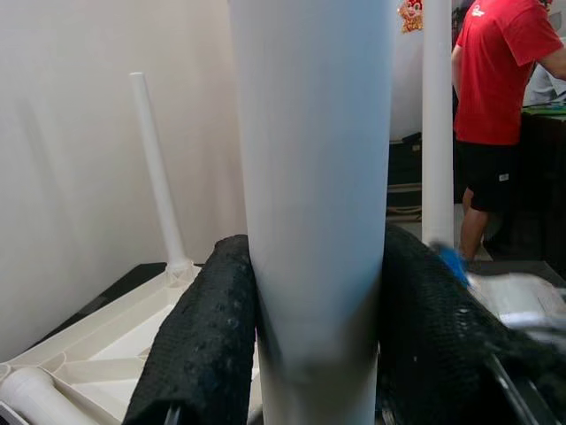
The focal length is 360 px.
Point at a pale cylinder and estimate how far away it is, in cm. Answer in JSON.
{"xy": [313, 57], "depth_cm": 6.0}
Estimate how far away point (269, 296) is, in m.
0.075
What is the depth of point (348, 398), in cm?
8.1
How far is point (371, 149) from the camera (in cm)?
6.7
